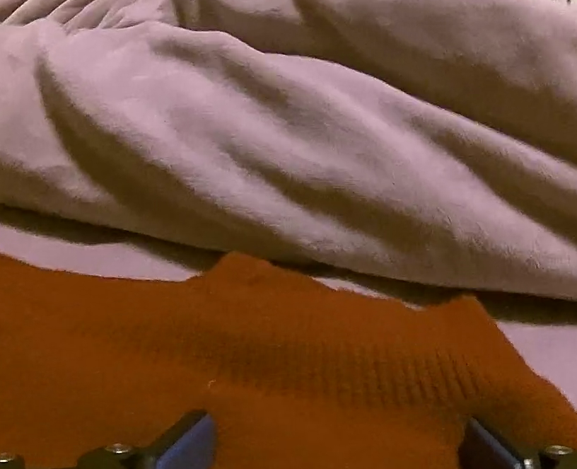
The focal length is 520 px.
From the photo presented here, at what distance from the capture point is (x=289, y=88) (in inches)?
10.29

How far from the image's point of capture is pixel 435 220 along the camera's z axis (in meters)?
0.224

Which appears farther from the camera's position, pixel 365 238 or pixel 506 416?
pixel 365 238

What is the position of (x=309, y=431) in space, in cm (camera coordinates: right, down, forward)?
(0.5, 5.1, 12.9)

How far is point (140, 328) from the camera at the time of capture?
0.562ft

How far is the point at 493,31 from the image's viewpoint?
0.757 ft

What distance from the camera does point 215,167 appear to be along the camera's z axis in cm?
25.4

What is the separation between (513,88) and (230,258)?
0.500 feet

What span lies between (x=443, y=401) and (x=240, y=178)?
152 mm

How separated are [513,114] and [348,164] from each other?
81 mm

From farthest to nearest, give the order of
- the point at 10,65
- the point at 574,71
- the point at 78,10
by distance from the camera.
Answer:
the point at 78,10 → the point at 10,65 → the point at 574,71

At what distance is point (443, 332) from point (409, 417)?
0.050 metres

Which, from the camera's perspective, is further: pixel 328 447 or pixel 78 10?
pixel 78 10

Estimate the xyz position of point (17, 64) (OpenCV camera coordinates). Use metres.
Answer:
(-0.191, -0.123, 0.320)

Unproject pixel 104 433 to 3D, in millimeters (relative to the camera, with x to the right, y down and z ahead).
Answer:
(-51, 52, 128)

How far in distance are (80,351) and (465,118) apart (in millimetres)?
198

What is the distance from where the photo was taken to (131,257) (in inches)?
10.32

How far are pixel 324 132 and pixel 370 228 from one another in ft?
0.170

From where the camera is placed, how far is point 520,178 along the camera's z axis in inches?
8.66

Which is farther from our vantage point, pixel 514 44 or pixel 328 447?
pixel 514 44

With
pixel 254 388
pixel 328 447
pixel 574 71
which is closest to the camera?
pixel 328 447

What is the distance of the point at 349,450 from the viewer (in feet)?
0.404

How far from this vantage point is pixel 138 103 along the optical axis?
0.911ft
